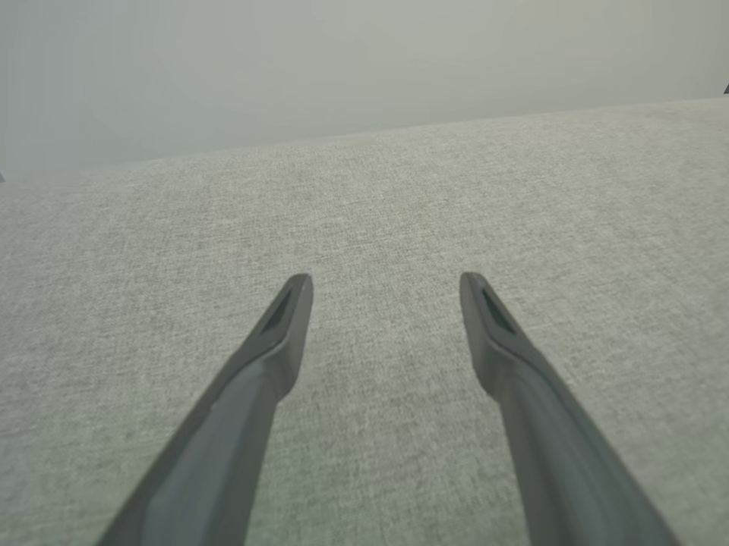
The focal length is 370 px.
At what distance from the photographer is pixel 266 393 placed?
7.4 centimetres

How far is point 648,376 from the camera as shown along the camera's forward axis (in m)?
0.11

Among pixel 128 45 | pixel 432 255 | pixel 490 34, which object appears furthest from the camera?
pixel 490 34

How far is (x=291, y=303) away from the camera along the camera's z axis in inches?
3.63

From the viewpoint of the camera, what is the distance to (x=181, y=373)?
0.12m

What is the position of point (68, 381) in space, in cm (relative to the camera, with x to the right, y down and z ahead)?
(-9.4, 3.5, 11.7)

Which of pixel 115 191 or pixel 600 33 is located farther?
pixel 600 33

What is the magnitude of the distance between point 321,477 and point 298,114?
478 millimetres

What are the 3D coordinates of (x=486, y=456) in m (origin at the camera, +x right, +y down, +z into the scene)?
(0.032, 0.047, 0.096)

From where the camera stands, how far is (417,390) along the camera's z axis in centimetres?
11.0

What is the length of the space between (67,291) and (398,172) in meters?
0.17

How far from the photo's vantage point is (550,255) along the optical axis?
0.15 metres

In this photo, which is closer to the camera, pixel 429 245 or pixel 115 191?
pixel 429 245

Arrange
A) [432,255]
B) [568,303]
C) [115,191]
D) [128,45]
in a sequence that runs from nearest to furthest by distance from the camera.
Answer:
[568,303], [432,255], [115,191], [128,45]

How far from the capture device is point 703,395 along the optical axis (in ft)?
0.34

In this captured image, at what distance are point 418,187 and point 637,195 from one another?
11.0 cm

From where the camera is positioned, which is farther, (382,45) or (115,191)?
(382,45)

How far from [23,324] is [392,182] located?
17.2 centimetres

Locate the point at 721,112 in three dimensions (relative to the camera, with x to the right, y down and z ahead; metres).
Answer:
(0.300, -0.135, 0.288)

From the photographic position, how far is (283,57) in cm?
43.5

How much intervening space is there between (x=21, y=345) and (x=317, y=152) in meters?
0.18

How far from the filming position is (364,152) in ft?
0.78

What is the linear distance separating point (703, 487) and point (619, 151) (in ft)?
0.66
